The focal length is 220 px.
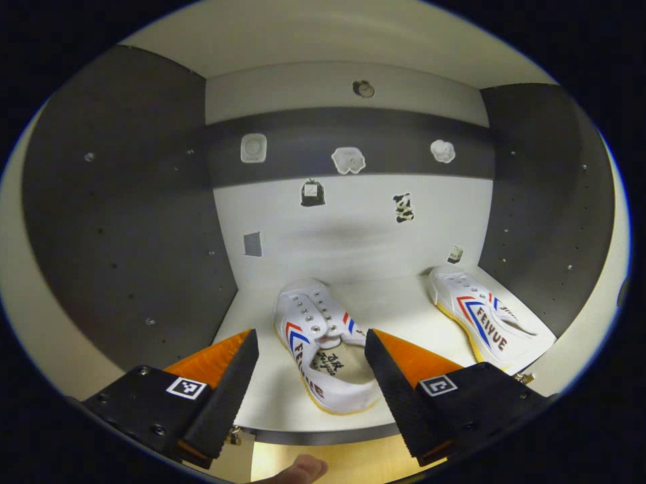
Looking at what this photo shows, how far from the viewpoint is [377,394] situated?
0.133 metres

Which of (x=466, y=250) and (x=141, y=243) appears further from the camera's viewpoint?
(x=466, y=250)

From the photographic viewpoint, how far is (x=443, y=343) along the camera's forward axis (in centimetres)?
21.4

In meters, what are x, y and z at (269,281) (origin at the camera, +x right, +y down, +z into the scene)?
(-0.095, 0.080, 0.368)

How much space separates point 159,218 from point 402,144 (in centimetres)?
31.5

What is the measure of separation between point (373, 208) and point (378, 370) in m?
0.252

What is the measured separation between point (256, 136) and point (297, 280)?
255 mm

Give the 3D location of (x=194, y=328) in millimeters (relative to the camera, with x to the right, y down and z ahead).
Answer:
(-148, 115, 200)

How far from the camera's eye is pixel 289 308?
0.825ft

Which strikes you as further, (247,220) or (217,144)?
(247,220)

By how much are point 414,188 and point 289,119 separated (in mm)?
211

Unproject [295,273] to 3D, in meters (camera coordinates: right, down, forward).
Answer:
(-0.046, 0.061, 0.361)

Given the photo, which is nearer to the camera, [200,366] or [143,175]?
[200,366]

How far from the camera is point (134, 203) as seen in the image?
0.409 feet

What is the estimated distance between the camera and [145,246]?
139 millimetres

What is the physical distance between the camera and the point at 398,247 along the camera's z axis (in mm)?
344

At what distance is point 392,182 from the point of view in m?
0.290

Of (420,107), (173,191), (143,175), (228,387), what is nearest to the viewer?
(228,387)

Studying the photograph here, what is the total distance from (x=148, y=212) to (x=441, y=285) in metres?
0.376

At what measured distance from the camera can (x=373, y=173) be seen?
28.3cm

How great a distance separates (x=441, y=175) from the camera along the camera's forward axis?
0.285 metres

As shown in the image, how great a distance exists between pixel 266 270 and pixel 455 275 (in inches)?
12.42

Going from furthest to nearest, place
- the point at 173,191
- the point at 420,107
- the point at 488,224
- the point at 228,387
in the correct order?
the point at 488,224
the point at 420,107
the point at 173,191
the point at 228,387
